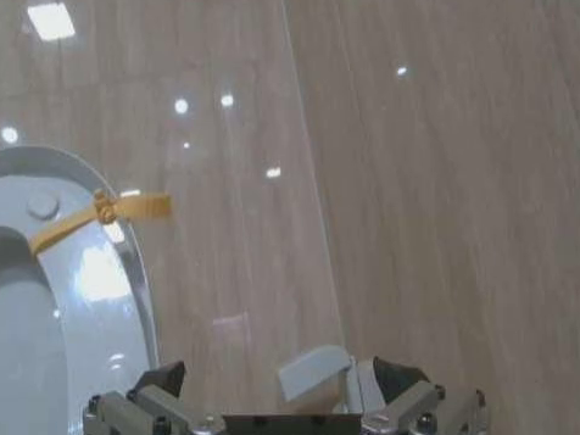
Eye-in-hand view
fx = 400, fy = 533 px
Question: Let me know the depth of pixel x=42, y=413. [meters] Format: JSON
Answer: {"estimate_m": 0.367}

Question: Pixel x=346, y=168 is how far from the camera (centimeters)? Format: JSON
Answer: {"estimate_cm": 63.0}

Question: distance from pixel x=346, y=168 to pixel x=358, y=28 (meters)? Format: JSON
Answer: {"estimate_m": 0.156}

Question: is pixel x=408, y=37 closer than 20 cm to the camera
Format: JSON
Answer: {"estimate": false}

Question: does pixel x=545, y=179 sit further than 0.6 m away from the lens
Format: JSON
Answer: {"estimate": false}

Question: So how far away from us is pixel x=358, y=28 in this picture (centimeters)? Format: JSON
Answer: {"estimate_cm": 54.4}

